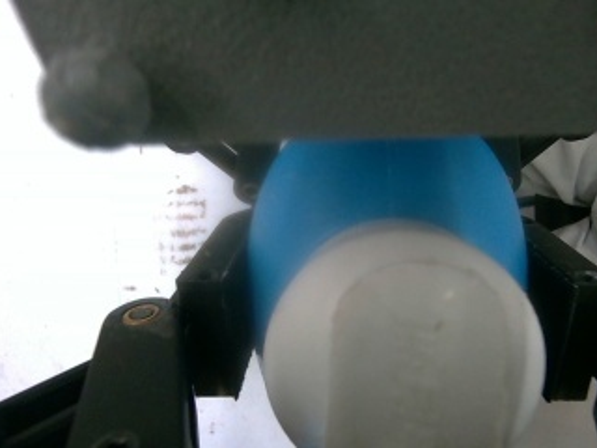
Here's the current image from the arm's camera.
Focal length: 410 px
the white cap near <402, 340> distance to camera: 5.7 cm
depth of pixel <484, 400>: 5.8 cm
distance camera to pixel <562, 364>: 7.4 cm
